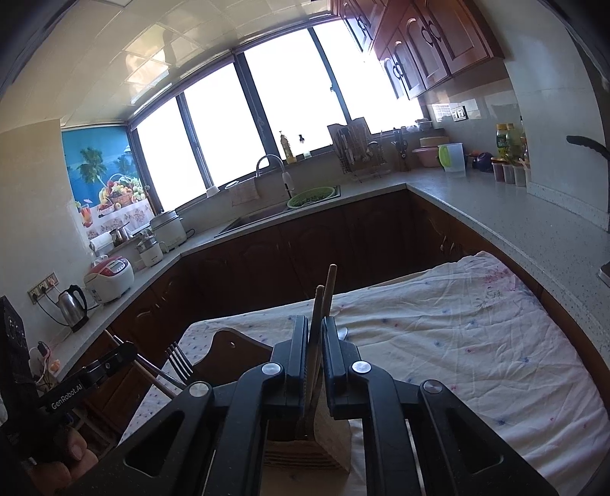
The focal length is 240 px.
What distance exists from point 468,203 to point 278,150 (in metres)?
1.521

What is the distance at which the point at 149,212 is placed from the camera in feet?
6.232

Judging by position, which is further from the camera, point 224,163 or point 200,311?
point 224,163

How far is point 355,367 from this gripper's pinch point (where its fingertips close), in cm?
5.4

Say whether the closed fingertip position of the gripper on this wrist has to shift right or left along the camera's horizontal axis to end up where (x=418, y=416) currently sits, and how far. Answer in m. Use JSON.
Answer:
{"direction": "right", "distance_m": 0.035}

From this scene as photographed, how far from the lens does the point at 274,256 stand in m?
1.318

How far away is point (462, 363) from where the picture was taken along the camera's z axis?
245 mm

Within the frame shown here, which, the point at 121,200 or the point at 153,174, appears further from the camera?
the point at 153,174

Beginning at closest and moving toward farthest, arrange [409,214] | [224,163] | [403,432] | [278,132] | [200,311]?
[403,432] → [409,214] → [200,311] → [278,132] → [224,163]

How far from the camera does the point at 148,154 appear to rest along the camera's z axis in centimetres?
178.4

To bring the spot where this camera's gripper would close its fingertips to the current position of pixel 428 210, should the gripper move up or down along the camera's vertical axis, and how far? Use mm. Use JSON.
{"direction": "up", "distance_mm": 244}

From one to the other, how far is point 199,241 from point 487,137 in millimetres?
1892

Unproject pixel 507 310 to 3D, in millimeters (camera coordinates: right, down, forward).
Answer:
(321, 79, 276)

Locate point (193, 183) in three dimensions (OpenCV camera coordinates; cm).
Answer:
(-107.7, -72.9, 190.4)

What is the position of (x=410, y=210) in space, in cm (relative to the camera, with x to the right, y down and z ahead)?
(51.5, -26.5, 111.0)

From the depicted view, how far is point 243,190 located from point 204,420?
1813 millimetres

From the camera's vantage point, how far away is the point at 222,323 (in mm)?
535

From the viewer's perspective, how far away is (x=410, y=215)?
3.677 feet

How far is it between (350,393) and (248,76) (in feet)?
7.116

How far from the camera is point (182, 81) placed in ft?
4.670

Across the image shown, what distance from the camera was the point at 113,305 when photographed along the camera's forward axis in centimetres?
88.5

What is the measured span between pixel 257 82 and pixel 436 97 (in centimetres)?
139.0

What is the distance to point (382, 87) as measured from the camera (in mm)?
1395

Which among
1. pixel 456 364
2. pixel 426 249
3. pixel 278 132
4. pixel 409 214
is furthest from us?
pixel 278 132

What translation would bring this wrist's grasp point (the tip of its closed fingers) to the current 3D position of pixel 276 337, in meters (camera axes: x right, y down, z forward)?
(-0.066, 0.108, 0.306)

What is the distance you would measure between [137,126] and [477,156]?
9.521ft

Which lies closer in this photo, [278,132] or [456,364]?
[456,364]
